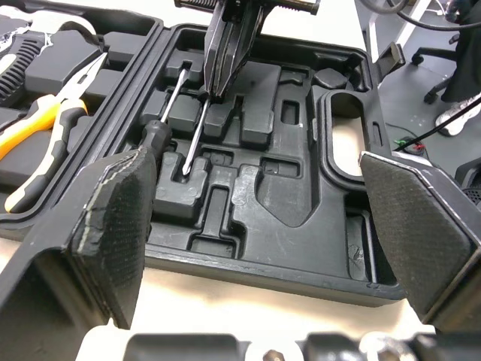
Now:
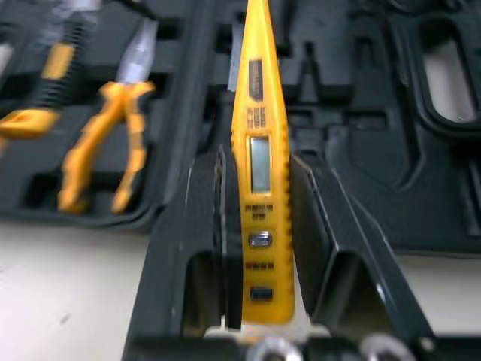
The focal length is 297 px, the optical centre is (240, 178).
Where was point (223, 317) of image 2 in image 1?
on the gripper
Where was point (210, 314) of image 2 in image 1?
on the gripper
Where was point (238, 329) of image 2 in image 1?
on the gripper
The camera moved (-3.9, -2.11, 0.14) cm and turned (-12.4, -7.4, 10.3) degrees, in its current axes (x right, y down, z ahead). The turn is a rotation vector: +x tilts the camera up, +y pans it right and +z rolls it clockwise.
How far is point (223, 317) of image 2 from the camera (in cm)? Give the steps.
In image 1: it moves with the camera, so can't triangulate
Depth ≈ 6.4 cm
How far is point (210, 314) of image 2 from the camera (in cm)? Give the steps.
In image 1: it moves with the camera, so can't triangulate
Depth ≈ 6.1 cm
